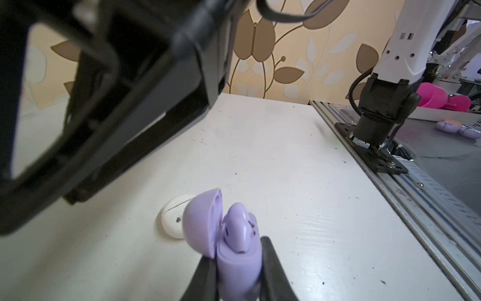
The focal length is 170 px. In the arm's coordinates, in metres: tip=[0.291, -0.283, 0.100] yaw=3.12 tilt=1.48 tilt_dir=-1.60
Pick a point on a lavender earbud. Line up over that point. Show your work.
Lavender earbud: pixel (238, 228)
Spot straight below the gripper: (239, 247)
Offset right in the image ≈ -0.001 m
Offset up in the image ≈ -0.006 m (measured in the arm's xy plane; from this camera angle, the point appears above the landing spot)
Image right, in the arm's axes = (cos(yaw), sin(yaw)) = (cos(3.12), sin(3.12)) = (-1.000, 0.022)
Image up, in the arm's axes = (-sin(yaw), cos(yaw)) = (-0.022, -1.000)
Move = offset right × image right + offset up × image up = -0.001 × (-1.000, 0.022) + (-0.006) × (-0.022, -1.000) = (0.001, 0.006) m
Goal = tip + move = (0.291, -0.283) + (0.001, 0.006) = (0.292, -0.277) m
Length of the move = √(0.001² + 0.006²) = 0.006 m
Already lined up (within 0.02 m)? 0.006 < 0.02, so yes
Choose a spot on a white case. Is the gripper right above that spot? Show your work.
White case: pixel (172, 218)
Spot straight below the gripper: (239, 247)
Offset right in the image ≈ -0.067 m
Offset up in the image ≈ 0.066 m
Image right, in the arm's axes = (cos(yaw), sin(yaw)) = (cos(3.12), sin(3.12)) = (-1.000, 0.022)
Image up, in the arm's axes = (-sin(yaw), cos(yaw)) = (-0.022, -1.000)
Move = offset right × image right + offset up × image up = -0.067 × (-1.000, 0.022) + 0.066 × (-0.022, -1.000) = (0.066, -0.067) m
Goal = tip + move = (0.291, -0.283) + (0.066, -0.067) = (0.357, -0.350) m
Length of the move = √(0.066² + (-0.067)²) = 0.094 m
Lined up (within 0.02 m)? 0.094 ≥ 0.02, so no
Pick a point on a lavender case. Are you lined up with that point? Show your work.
Lavender case: pixel (239, 274)
Spot straight below the gripper: (239, 247)
Offset right in the image ≈ -0.001 m
Offset up in the image ≈ -0.021 m
Image right, in the arm's axes = (cos(yaw), sin(yaw)) = (cos(3.12), sin(3.12)) = (-1.000, 0.022)
Image up, in the arm's axes = (-sin(yaw), cos(yaw)) = (-0.022, -1.000)
Move = offset right × image right + offset up × image up = -0.001 × (-1.000, 0.022) + (-0.021) × (-0.022, -1.000) = (0.001, 0.021) m
Goal = tip + move = (0.291, -0.283) + (0.001, 0.021) = (0.292, -0.262) m
Length of the move = √(0.001² + 0.021²) = 0.021 m
Lined up (within 0.02 m)? 0.021 ≥ 0.02, so no
